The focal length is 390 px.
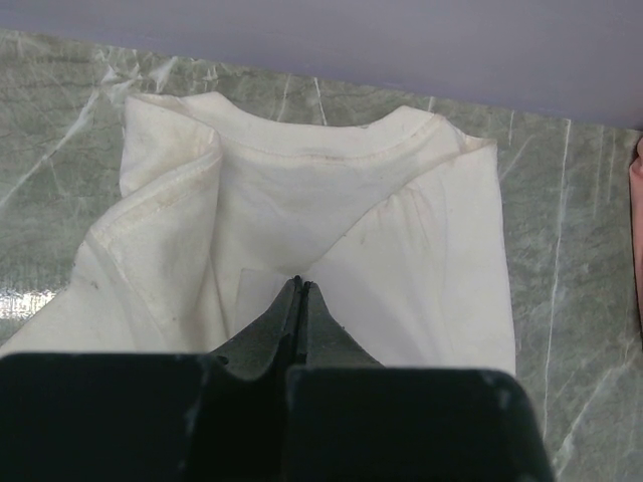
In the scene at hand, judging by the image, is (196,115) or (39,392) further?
(196,115)

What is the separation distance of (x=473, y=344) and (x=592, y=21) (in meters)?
0.202

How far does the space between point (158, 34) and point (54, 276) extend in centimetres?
13.3

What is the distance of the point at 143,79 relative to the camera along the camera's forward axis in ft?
0.696

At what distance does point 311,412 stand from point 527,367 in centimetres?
32.2

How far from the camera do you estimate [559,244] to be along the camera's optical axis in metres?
0.324

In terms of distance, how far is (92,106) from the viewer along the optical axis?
201mm

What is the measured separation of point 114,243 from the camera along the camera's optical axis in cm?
16.6

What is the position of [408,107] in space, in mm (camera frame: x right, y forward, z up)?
(61, 270, 93)

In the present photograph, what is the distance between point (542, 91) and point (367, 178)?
0.525 feet

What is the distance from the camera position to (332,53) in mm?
233

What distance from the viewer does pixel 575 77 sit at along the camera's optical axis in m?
0.272

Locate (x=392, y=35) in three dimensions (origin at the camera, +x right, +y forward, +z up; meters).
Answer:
(0.041, 0.219, 0.117)

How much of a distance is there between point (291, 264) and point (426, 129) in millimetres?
133

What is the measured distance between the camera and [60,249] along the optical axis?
0.190 metres

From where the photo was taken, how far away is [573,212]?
1.098 feet

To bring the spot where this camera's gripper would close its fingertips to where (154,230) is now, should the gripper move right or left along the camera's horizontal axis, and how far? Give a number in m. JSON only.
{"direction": "left", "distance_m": 0.065}

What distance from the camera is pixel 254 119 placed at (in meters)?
0.232

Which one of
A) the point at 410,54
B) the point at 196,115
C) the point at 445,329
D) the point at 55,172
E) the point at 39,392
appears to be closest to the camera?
the point at 39,392

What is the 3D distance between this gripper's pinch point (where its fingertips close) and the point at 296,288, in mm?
14

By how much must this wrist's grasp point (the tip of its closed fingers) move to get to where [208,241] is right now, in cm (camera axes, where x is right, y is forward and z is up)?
(-4.9, 4.3, 1.9)

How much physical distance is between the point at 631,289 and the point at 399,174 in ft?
0.872

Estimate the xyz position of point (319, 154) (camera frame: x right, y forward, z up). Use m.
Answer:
(0.000, 0.241, 0.055)

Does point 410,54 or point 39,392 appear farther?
point 410,54

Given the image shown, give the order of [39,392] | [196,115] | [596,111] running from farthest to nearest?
[596,111], [196,115], [39,392]

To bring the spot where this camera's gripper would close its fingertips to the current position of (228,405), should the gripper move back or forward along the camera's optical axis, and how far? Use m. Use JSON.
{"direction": "back", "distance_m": 0.104}
